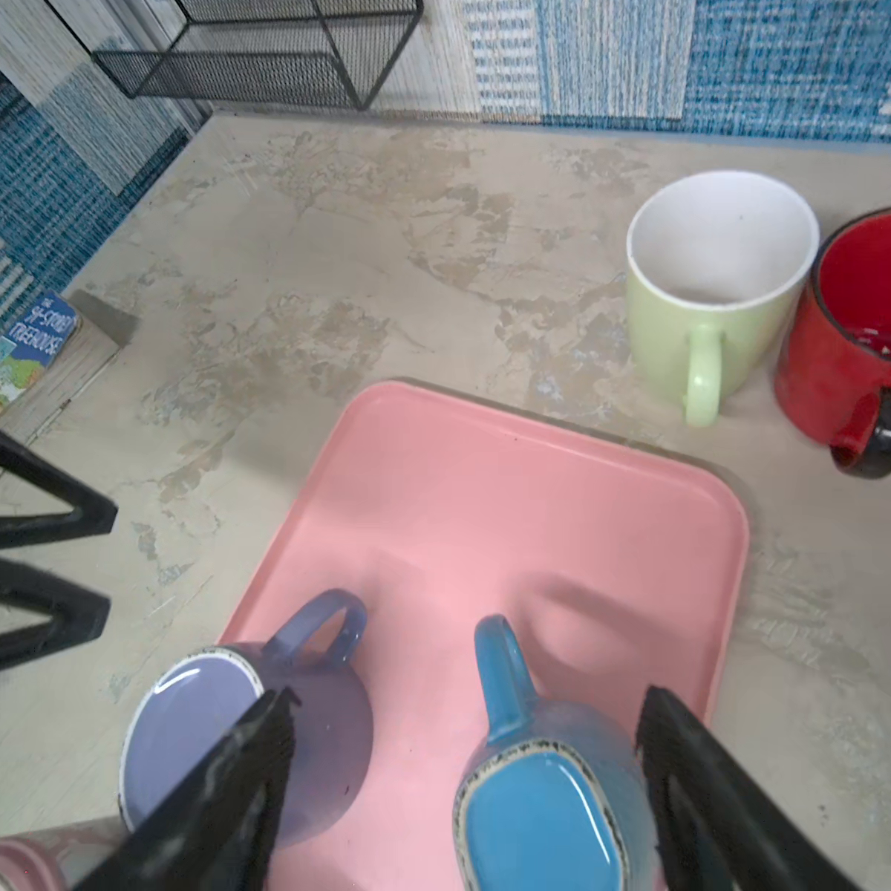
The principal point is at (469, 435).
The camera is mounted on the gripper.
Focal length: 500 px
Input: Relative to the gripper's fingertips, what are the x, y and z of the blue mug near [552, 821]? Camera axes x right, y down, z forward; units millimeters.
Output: (27, 59, 59)
